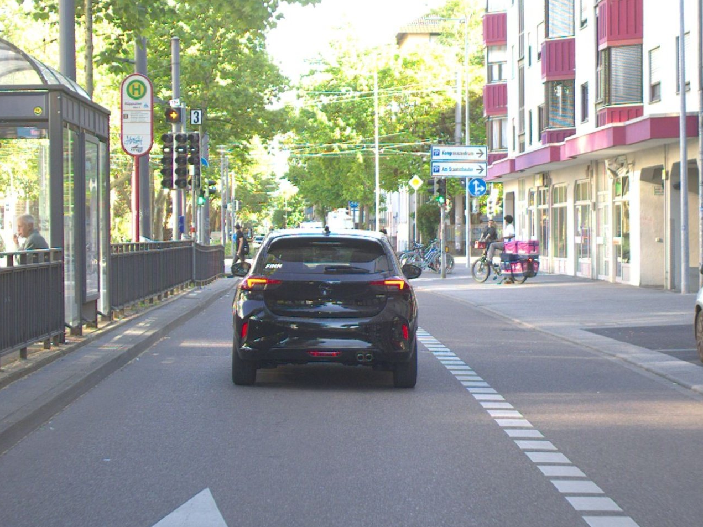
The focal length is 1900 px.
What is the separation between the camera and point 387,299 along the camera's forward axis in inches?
648

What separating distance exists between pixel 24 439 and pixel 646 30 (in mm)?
36131

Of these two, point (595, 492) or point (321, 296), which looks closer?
point (595, 492)

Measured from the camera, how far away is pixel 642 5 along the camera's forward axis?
153ft

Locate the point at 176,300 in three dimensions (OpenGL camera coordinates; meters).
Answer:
(-2.68, -0.57, -29.08)

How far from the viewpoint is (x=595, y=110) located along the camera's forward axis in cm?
5659

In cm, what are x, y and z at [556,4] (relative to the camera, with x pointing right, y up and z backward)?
(707, 890, -6540)

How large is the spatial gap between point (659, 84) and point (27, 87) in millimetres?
29234

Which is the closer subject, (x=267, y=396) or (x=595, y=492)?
(x=595, y=492)

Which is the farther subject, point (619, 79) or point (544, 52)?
point (544, 52)

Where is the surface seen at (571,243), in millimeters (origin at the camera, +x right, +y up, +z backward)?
(7258, 666, -62611)

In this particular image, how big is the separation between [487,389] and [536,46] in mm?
55229

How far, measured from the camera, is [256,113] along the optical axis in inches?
2109

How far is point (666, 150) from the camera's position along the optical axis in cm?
4584

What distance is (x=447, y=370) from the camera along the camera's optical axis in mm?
19023

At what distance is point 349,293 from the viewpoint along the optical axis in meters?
16.4

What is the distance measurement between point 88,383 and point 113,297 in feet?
22.5

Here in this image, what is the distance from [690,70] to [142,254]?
20776 mm

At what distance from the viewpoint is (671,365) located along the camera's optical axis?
19.7 m

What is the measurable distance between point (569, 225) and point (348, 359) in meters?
46.7

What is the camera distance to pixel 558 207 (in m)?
66.2

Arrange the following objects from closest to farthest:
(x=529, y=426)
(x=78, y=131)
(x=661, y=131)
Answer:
(x=529, y=426) < (x=78, y=131) < (x=661, y=131)

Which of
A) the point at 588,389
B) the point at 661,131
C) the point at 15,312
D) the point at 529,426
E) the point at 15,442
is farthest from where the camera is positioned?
the point at 661,131
